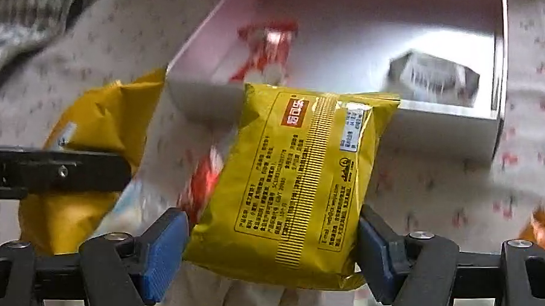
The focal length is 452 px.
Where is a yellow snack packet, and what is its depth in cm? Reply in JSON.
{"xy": [298, 174], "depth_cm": 13.4}
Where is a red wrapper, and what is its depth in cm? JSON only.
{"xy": [268, 48], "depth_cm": 36.6}
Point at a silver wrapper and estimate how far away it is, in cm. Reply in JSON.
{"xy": [434, 75], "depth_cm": 29.6}
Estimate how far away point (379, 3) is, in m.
0.432
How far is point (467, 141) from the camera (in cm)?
26.7
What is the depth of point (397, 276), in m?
0.088
